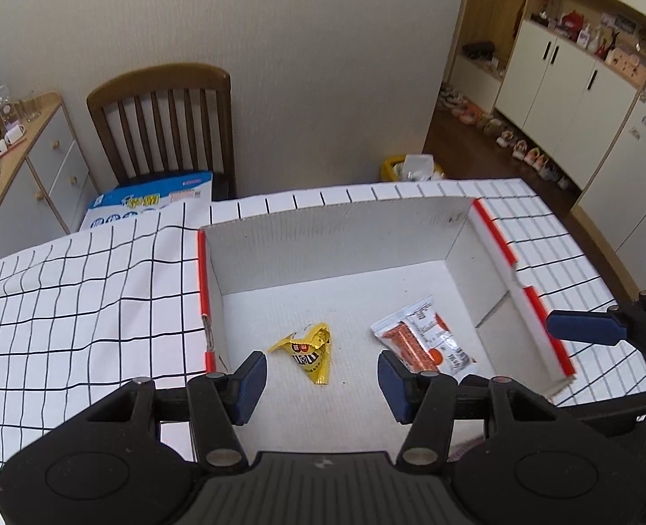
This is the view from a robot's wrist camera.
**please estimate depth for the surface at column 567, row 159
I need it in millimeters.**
1637 mm or so.

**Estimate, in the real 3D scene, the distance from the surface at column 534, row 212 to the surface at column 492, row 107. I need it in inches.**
The distance is about 87.4 in.

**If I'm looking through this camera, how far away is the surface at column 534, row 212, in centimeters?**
Around 48.7 cm.

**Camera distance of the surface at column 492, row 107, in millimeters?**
Estimated at 2151 mm.

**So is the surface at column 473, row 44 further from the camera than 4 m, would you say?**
nope

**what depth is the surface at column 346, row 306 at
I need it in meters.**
The surface at column 346, row 306 sits about 0.351 m away.

